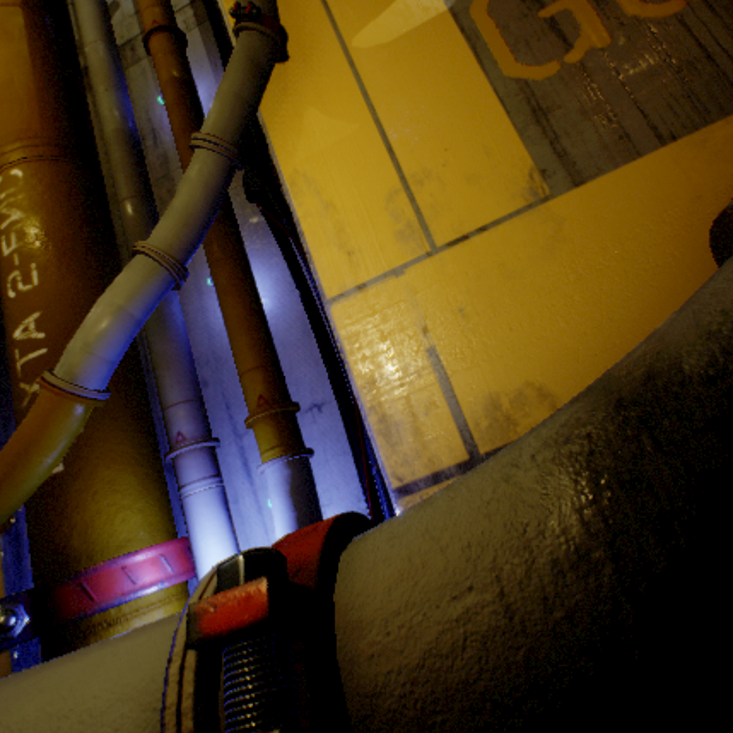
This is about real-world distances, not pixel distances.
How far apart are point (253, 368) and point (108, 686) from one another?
1.67m

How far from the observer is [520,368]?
104 inches

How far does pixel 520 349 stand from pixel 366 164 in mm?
1371

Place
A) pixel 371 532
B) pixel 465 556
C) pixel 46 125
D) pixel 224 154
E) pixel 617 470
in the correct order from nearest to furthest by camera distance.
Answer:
pixel 617 470
pixel 465 556
pixel 371 532
pixel 224 154
pixel 46 125

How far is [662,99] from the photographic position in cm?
257

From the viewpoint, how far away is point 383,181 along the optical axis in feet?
9.84

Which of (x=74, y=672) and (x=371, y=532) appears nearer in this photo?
(x=371, y=532)

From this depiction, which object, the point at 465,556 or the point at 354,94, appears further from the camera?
the point at 354,94

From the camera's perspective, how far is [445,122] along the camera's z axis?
9.60ft

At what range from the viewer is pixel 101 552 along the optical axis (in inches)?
119

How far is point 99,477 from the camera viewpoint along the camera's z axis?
313 centimetres

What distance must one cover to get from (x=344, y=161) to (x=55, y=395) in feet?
6.40

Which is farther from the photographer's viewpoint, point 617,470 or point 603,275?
point 603,275

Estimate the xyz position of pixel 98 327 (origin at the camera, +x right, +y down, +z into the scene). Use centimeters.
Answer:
(-133, -21, 272)

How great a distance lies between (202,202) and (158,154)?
1.60m

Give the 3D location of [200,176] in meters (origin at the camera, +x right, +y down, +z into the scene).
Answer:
(-0.92, -1.06, 2.93)

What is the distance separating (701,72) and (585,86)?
0.54 metres

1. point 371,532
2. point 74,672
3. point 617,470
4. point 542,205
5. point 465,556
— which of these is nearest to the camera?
point 617,470

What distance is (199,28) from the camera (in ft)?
13.8

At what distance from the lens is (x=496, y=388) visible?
2668mm

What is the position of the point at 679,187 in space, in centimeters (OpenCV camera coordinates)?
(149, -86, 250)

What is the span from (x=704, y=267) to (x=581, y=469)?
5.28ft

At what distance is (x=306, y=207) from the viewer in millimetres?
3135
